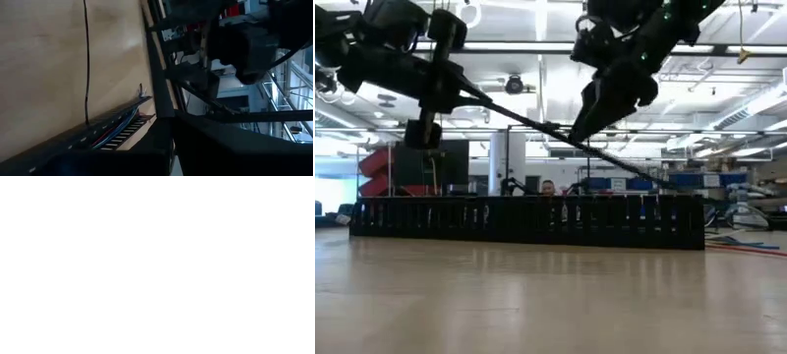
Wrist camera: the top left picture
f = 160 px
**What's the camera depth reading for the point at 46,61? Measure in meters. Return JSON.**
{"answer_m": 0.210}

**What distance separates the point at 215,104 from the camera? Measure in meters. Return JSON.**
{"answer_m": 0.704}

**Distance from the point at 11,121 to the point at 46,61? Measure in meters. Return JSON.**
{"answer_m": 0.083}

